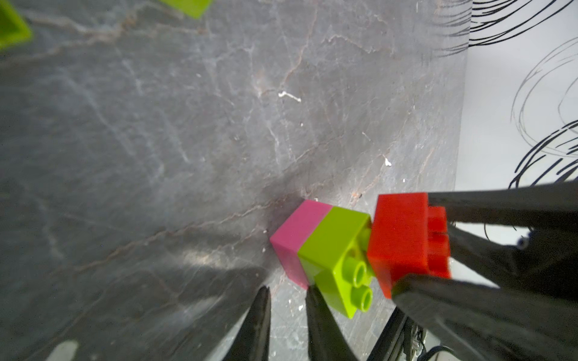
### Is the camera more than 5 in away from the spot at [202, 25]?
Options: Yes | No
No

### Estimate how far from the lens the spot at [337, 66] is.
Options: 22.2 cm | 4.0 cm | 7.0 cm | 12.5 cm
12.5 cm

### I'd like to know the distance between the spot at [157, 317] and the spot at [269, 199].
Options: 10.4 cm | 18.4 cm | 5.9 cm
5.9 cm

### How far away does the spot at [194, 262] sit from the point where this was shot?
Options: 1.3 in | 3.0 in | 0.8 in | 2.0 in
3.0 in

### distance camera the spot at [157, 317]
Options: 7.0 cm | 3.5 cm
7.0 cm

